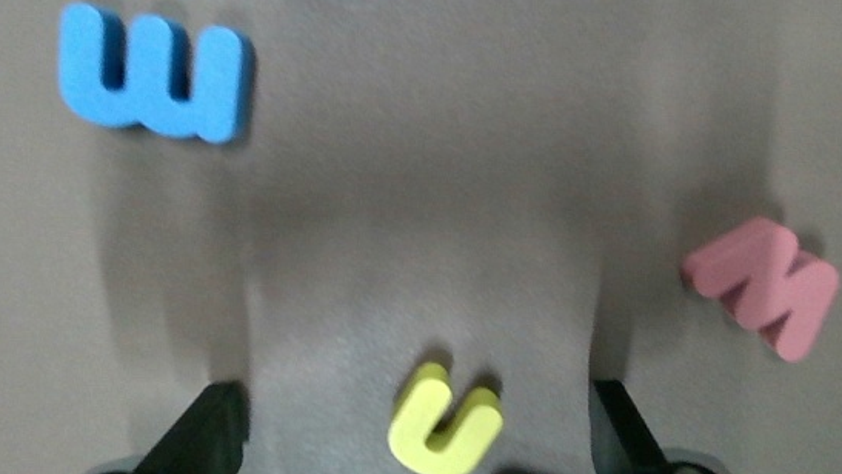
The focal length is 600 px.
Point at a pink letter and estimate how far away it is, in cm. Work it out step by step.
Position in the image: (764, 285)
Edges: (714, 239), (822, 323)
Span in pixels = sqrt((822 - 714)^2 + (323 - 239)^2) = 137 px
Physical span ≈ 3.3 cm
Distance = focal length * physical span / span in pixels = 600 * 3.3 / 137 = 14.5 cm
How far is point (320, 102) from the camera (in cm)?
13.4
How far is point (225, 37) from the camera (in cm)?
12.3
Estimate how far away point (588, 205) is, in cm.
14.2
